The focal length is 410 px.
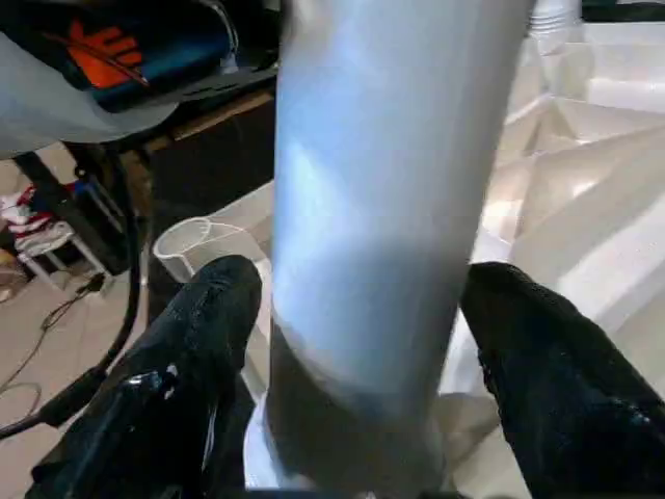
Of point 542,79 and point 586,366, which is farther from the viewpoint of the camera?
point 542,79

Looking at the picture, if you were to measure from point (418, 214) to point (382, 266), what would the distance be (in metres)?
0.011

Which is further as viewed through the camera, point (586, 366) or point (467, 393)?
point (467, 393)

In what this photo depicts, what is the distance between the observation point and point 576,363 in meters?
0.067

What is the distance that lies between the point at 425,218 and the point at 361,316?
0.022 m

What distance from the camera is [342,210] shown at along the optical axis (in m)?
0.073

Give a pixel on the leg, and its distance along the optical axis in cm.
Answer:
(384, 187), 7.0 cm

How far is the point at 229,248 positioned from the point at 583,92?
1.228 feet

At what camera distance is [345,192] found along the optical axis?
72mm

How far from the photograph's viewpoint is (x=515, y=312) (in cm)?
8.1

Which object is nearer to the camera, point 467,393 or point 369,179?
point 369,179

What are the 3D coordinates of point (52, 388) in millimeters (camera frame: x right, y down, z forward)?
(-1030, 519, 1503)

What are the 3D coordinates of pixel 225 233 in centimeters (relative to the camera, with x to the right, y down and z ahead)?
(-9.0, -1.3, 35.3)

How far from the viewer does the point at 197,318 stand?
0.251 ft

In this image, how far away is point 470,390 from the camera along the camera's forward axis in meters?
0.207

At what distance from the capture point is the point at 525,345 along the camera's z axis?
0.252 ft

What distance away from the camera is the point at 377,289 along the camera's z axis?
7.7 centimetres

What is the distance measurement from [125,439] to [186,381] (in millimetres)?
12
